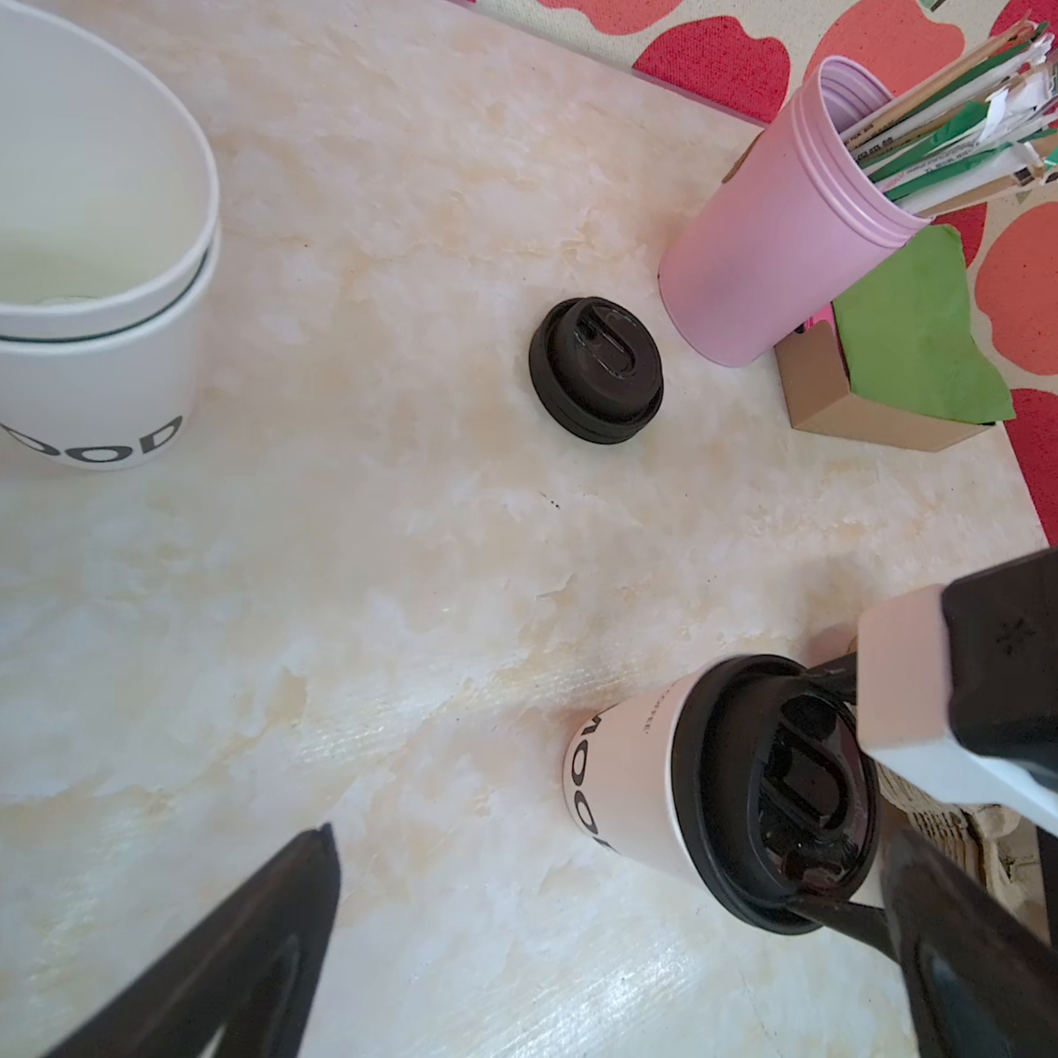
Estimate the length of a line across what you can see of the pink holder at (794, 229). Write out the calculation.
Real size ≈ 9.9 cm
Opposite edges: (738, 168), (856, 280)
Size in the image = √((856 - 738)² + (280 - 168)²) = 163 px
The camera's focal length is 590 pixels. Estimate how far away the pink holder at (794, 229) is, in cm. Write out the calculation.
Distance from the camera = focal length × real size / size in the image = 590 × 9.9 / 163 = 35.8 cm
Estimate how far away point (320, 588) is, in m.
0.269
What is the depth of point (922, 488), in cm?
55.3
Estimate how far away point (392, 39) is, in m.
0.386
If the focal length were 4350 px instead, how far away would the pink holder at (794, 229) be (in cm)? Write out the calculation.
Distance from the camera = focal length × real size / size in the image = 4350 × 9.9 / 163 = 264.2 cm
